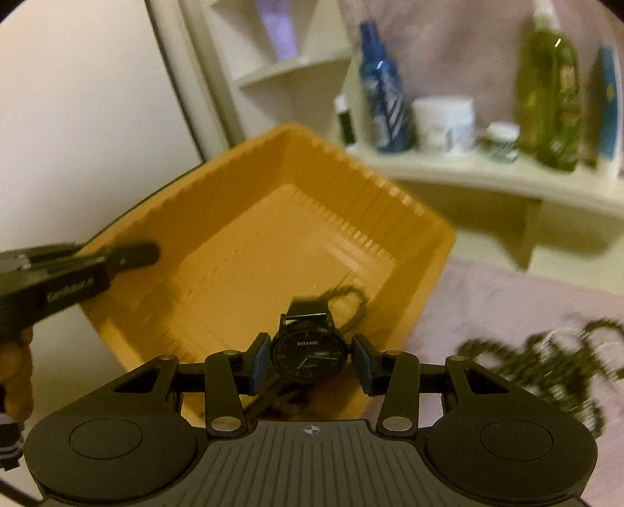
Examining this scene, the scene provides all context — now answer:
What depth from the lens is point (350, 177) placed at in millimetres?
282

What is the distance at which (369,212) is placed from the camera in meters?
0.290

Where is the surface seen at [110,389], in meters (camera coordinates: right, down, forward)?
(-0.054, 0.033, 0.062)

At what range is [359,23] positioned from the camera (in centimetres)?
21.9

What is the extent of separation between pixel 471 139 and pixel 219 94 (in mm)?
429

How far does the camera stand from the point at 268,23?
25.5cm

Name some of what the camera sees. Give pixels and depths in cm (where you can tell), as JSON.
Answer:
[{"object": "dark bead bracelet", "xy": [347, 300]}, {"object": "black watch", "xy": [308, 357], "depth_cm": 12.5}, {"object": "tray", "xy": [242, 218], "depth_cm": 27.8}, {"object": "lilac towel", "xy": [488, 304], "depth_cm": 21.9}]

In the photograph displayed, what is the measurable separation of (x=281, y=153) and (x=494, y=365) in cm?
27.5

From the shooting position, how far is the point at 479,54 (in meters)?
0.196

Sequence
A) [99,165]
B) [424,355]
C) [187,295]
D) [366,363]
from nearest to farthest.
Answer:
[366,363] < [424,355] < [187,295] < [99,165]

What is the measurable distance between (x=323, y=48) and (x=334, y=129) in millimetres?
119

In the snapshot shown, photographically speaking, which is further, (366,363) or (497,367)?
(497,367)

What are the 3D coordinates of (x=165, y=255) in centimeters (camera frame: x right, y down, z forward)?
(-11.7, -1.0, 22.2)

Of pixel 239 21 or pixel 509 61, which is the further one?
pixel 239 21

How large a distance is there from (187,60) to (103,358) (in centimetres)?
57.7

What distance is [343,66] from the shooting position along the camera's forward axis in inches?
12.07

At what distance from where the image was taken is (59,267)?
10.8 centimetres

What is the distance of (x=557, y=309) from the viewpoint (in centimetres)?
18.7
